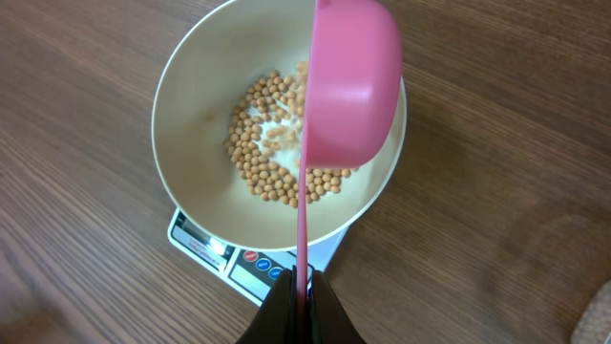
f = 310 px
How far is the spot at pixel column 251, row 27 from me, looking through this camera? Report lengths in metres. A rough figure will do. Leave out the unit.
0.22
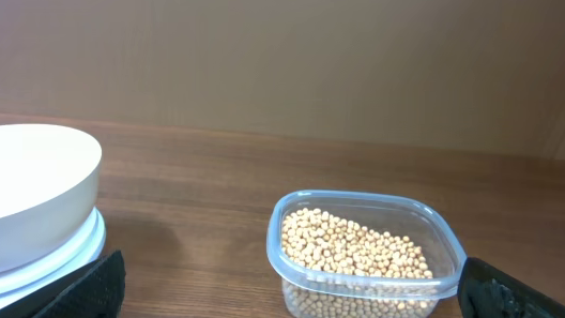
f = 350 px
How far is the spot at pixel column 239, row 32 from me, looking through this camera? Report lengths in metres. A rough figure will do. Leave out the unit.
0.55
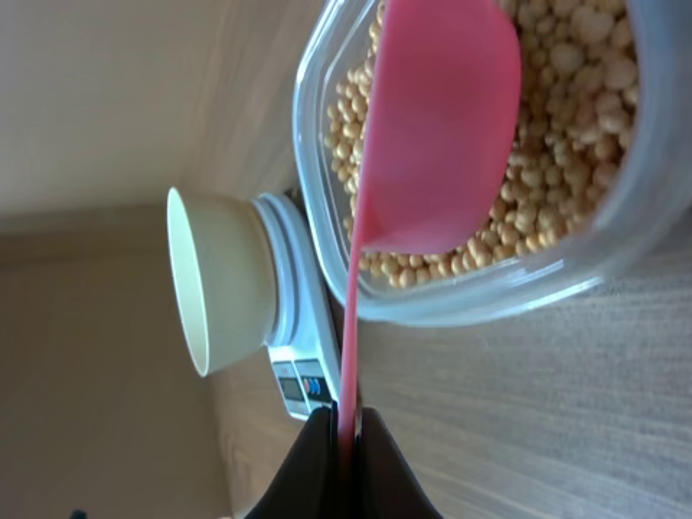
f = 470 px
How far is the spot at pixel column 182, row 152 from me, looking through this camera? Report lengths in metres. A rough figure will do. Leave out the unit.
0.93
